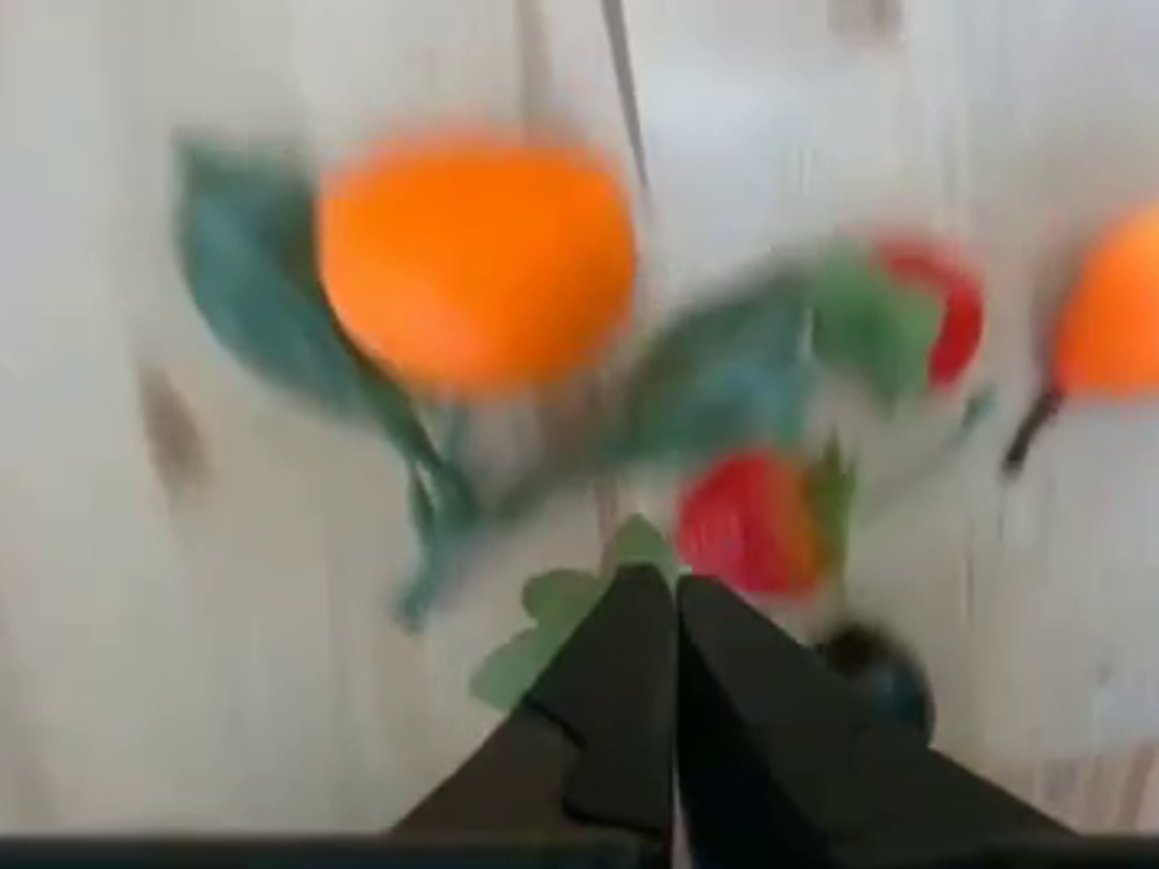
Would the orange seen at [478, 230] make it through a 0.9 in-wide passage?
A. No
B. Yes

A

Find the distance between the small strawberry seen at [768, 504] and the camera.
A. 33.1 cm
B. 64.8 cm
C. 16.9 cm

C

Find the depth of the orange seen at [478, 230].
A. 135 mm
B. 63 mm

A

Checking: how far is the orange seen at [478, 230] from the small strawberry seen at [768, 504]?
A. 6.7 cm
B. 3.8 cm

A

